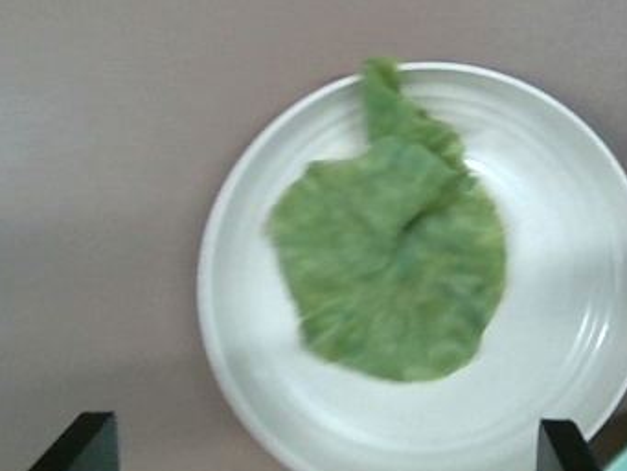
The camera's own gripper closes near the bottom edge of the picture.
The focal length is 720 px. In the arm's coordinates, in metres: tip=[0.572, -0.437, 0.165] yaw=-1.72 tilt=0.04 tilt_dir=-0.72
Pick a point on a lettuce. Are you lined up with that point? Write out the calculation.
Lettuce: pixel (394, 271)
Where the gripper would land: (343, 302)
Offset right in the picture ≈ 0.023 m
Offset up in the picture ≈ 0.014 m
Picture right, in the arm's axes = (cos(yaw), sin(yaw)) = (cos(-1.72), sin(-1.72)) = (-0.149, -0.989)
Picture up, in the arm's axes = (-sin(yaw), cos(yaw)) = (0.989, -0.149)
Move = offset right × picture right + offset up × picture up = 0.023 × (-0.149, -0.989) + 0.014 × (0.989, -0.149) = (0.010, -0.025) m
Goal = tip + move = (0.572, -0.437) + (0.010, -0.025) = (0.582, -0.462) m
Length of the move = √(0.010² + (-0.025)²) = 0.027 m
Lined up (within 0.02 m)? 0.027 ≥ 0.02, so no
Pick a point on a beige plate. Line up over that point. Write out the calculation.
Beige plate: pixel (589, 341)
Where the gripper would land: (343, 302)
Offset right in the picture ≈ 0.111 m
Offset up in the picture ≈ -0.021 m
Picture right, in the arm's axes = (cos(yaw), sin(yaw)) = (cos(-1.72), sin(-1.72)) = (-0.149, -0.989)
Picture up, in the arm's axes = (-sin(yaw), cos(yaw)) = (0.989, -0.149)
Move = offset right × picture right + offset up × picture up = 0.111 × (-0.149, -0.989) + (-0.021) × (0.989, -0.149) = (-0.037, -0.107) m
Goal = tip + move = (0.572, -0.437) + (-0.037, -0.107) = (0.535, -0.544) m
Length of the move = √((-0.037)² + (-0.107)²) = 0.113 m
Lined up before moving (within 0.02 m)? 0.113 ≥ 0.02, so no
